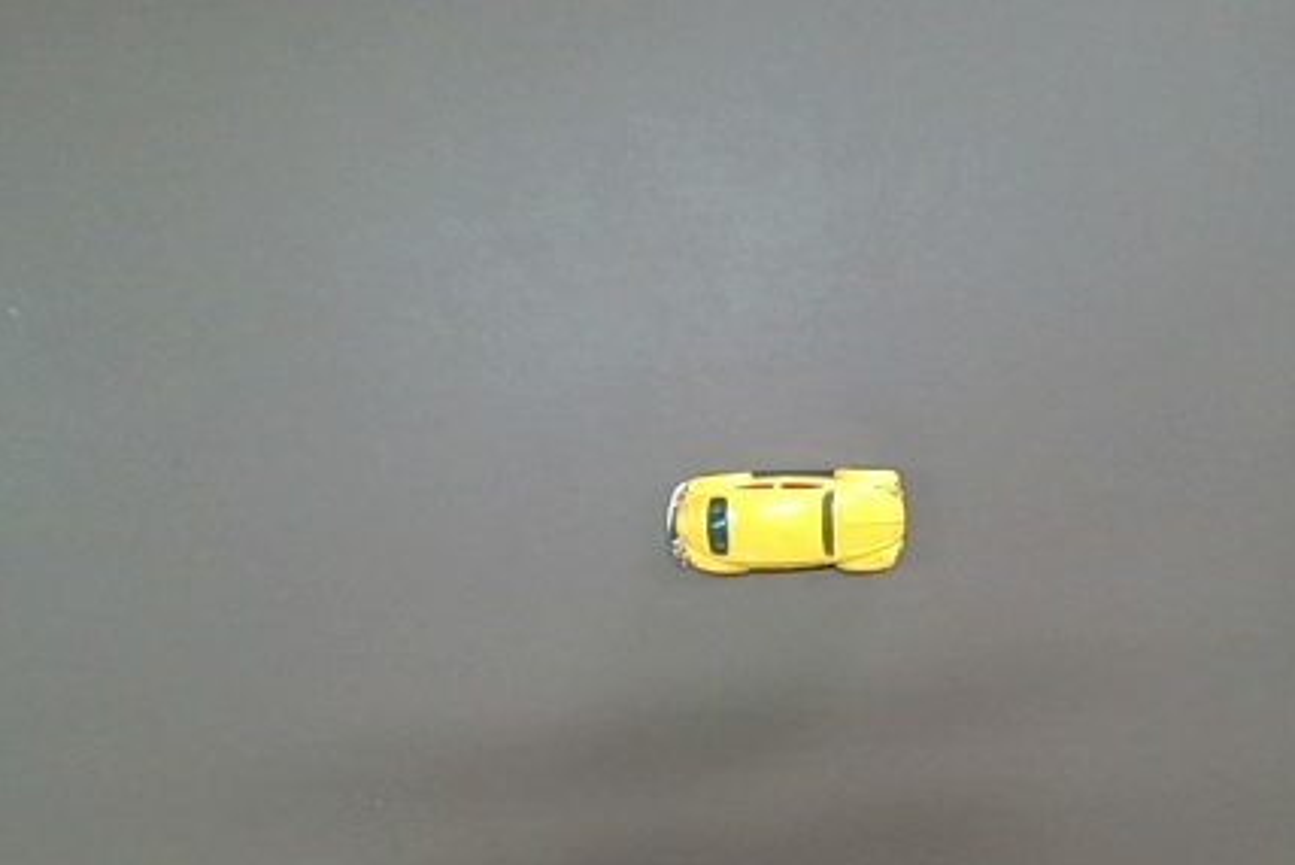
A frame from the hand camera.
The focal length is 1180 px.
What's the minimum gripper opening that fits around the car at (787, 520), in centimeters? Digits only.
4.4
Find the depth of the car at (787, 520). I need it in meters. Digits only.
0.526
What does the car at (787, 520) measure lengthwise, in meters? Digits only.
0.107
